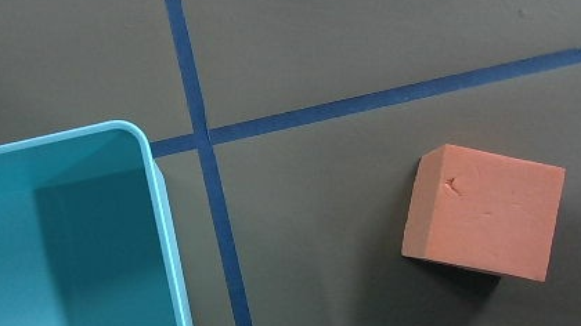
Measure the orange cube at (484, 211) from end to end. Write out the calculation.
True span: about 7.4 cm
Opposite edges: (413, 197), (554, 225)
Span in pixels = sqrt((554 - 413)^2 + (225 - 197)^2) = 144 px
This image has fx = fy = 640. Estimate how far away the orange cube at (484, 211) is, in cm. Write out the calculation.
Depth = focal length * true span / span in pixels = 640 * 7.4 / 144 = 32.9 cm
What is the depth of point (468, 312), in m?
0.385
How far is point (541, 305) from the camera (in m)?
0.384
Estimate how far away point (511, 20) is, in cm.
39.0
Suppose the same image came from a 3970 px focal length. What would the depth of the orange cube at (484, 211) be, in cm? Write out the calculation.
Depth = focal length * true span / span in pixels = 3970 * 7.4 / 144 = 204.0 cm
